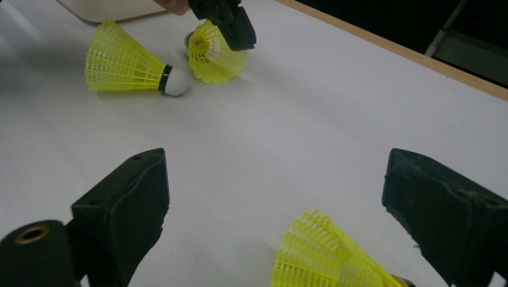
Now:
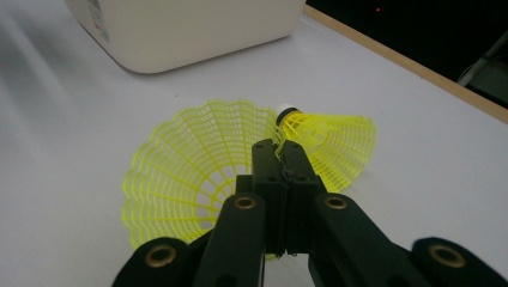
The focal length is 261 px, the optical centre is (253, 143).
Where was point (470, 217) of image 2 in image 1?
[322, 93]
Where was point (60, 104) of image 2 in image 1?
[34, 39]
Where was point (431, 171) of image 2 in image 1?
[305, 72]
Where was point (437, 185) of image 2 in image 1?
[305, 78]
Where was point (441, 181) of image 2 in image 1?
[310, 76]
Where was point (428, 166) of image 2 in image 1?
[304, 69]
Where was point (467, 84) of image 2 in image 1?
[432, 55]
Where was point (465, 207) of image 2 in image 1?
[321, 88]
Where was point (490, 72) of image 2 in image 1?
[451, 43]
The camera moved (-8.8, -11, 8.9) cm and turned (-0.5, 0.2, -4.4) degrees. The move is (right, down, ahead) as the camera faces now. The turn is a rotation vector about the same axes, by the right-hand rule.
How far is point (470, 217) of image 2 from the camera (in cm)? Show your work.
Match in image 1: (322, 93)
Lens distortion: small
Corrected for the turn = (322, 93) rotated by (0.5, -0.2, 4.4) degrees = (325, 96)
Disparity in x = 325 - 470 = -145 px
Pixels from centre = 325 - 253 = 72 px
Depth = (focal length * move right - pixels from centre * move ahead) / disparity = (261 * (-8.8) - 72 * 8.9) / (-145) = (-2296.8 - 640.8) / (-145) = -2937.6 / (-145) = 20.3 cm
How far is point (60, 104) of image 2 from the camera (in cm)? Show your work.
Match in image 1: (34, 39)
Lens distortion: small
Corrected for the turn = (34, 39) rotated by (0.5, -0.2, 4.4) degrees = (40, 19)
Disparity in y = 19 - 104 = -85 px
Pixels from centre = 19 - 143 = -124 px
Depth = (focal length * move down - pixels from centre * move ahead) / disparity = (261 * (-11) - (-124) * 8.9) / (-85) = (-2871 - (-1103.6)) / (-85) = -1767.4 / (-85) = 20.8 cm
